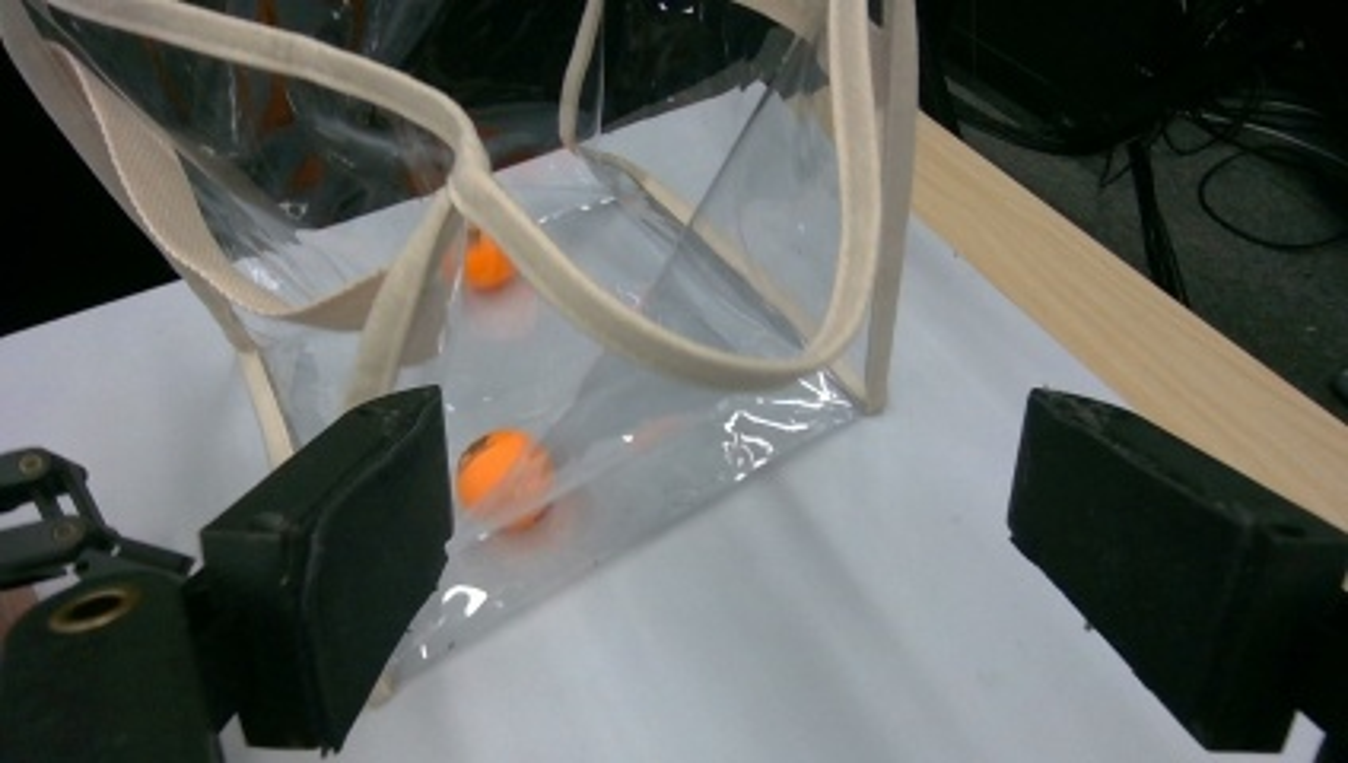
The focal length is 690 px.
The orange ball located at <503, 468> measures 38 millimetres across.
Of the orange ball located at <503, 468> and the bag, the one with the larger depth is the bag.
